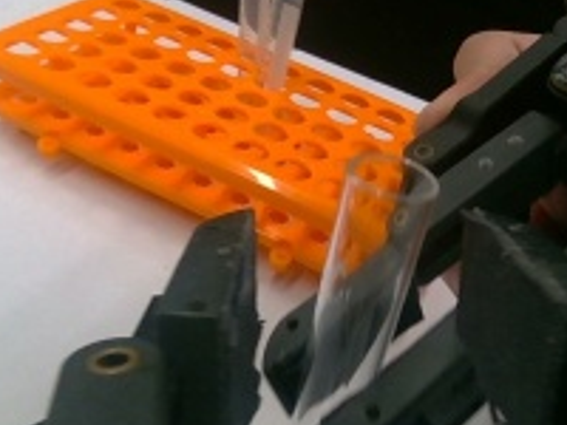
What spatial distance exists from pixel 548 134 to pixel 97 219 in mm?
226

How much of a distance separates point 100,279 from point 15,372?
0.190 feet

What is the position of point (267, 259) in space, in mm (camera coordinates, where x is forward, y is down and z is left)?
(306, 24, 8)

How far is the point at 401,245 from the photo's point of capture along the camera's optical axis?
0.343 feet

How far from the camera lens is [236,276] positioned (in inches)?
3.37

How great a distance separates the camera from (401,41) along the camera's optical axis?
1002 mm

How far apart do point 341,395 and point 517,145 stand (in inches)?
2.87

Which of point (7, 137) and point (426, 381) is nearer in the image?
point (426, 381)

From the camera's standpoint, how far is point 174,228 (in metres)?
0.31

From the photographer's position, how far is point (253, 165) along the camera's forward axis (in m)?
0.29

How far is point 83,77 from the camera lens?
31.7cm

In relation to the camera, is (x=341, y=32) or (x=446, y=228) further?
(x=341, y=32)

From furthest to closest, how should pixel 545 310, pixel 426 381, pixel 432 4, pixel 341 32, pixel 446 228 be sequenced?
pixel 341 32
pixel 432 4
pixel 446 228
pixel 426 381
pixel 545 310

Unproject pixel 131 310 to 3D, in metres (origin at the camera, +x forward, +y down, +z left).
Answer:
(0.269, 0.043, 0.066)

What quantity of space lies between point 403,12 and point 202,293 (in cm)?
98.2

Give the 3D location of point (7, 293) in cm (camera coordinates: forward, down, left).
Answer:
(26.2, 3.5, 11.8)

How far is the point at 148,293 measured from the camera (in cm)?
27.8

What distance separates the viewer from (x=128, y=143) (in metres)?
0.33

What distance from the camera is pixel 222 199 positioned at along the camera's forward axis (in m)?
0.31

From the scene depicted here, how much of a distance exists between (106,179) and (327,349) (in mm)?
244

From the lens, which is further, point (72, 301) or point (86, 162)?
point (86, 162)

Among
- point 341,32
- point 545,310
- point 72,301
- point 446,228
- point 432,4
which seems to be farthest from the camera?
point 341,32

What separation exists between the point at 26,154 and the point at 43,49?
0.182 ft
